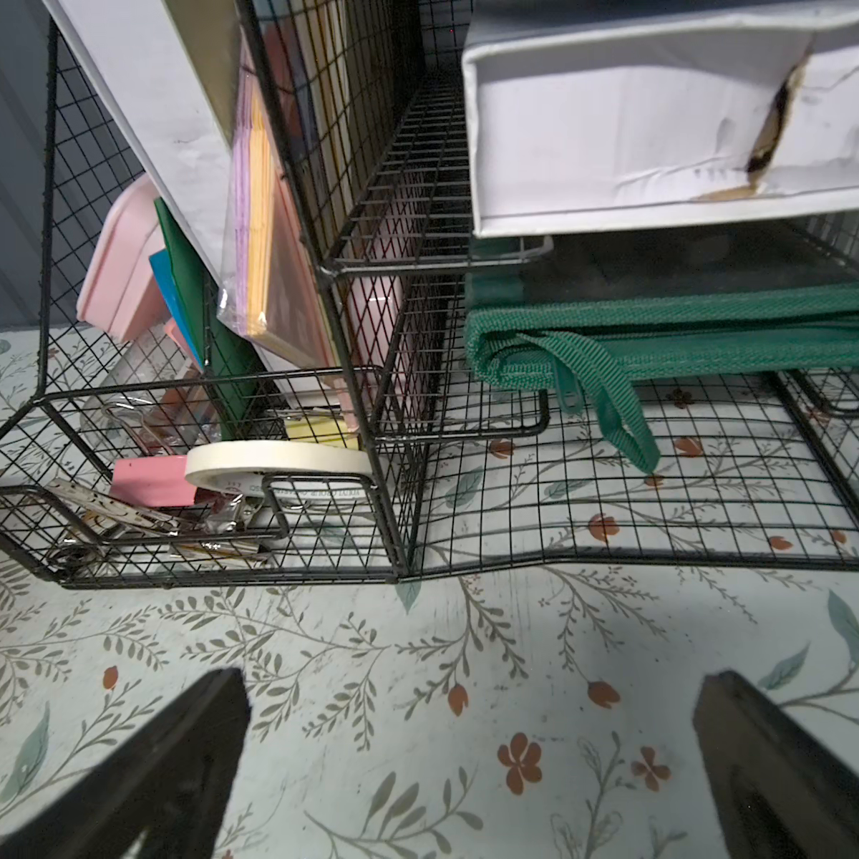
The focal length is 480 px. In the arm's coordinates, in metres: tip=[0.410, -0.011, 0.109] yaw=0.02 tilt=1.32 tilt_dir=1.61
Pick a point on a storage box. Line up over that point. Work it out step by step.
Storage box: pixel (742, 112)
Spot straight below the gripper: (503, 831)
Gap right in the picture ≈ 0.074 m
Gap up in the picture ≈ 0.105 m
Picture right, in the arm's axes = (cos(yaw), sin(yaw)) = (cos(0.02), sin(0.02)) = (1.000, 0.020)
Picture up, in the arm's axes = (-sin(yaw), cos(yaw)) = (-0.020, 1.000)
Move = gap right × picture right + gap up × picture up = 0.074 × (1.000, 0.020) + 0.105 × (-0.020, 1.000) = (0.072, 0.106) m
Target = tip + move = (0.410, -0.011) + (0.072, 0.106) = (0.482, 0.095) m
Distance to move = √(0.072² + 0.106²) = 0.128 m
Already lined up (within 0.02 m)? 0.128 ≥ 0.02, so no
